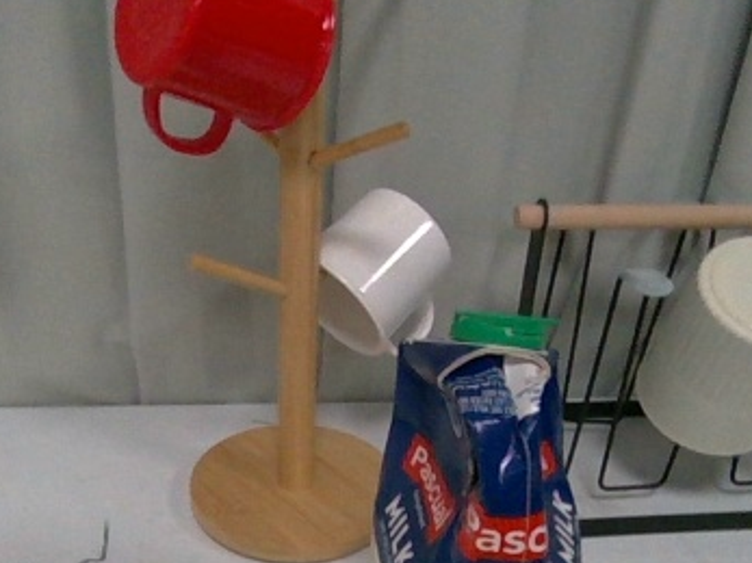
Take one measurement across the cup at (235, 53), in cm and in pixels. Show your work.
Actual span ≈ 8.9 cm
Opposite edges: (115, 13), (319, 81)
Span in pixels = √((319 - 115)² + (81 - 13)²) = 215 px
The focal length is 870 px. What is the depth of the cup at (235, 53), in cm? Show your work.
Depth = focal length · actual span / span in pixels = 870 · 8.9 / 215 = 36.0 cm
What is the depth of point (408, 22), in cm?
44.9
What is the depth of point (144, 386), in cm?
59.4
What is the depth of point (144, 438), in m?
0.581
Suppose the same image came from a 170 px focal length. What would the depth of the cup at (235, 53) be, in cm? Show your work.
Depth = focal length · actual span / span in pixels = 170 · 8.9 / 215 = 7.0 cm
